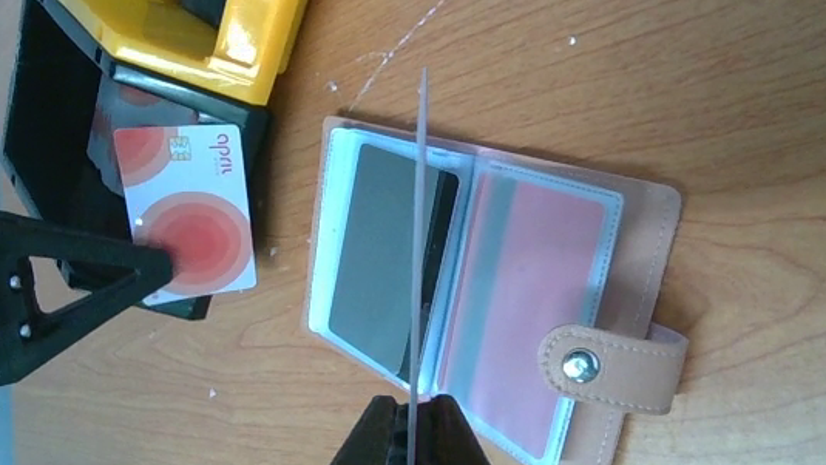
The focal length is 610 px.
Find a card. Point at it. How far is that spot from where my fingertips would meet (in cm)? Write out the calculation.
Where the fingertips would meet: pixel (419, 419), depth ≈ 9.6 cm
Card: pixel (182, 173), depth ≈ 28.2 cm
Forward = object depth − fingertip depth = 28.2 − 9.6 = 18.6 cm
Right of the fingertips ≈ -10.8 cm
Down from the fingertips ≈ -5.1 cm
Straight-line distance = √(forward² + right² + down²) = √(18.6² + (-10.8)² + (-5.1)²) = 22.1 cm
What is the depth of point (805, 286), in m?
0.157
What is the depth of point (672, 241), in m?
0.180
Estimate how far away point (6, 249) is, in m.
0.238
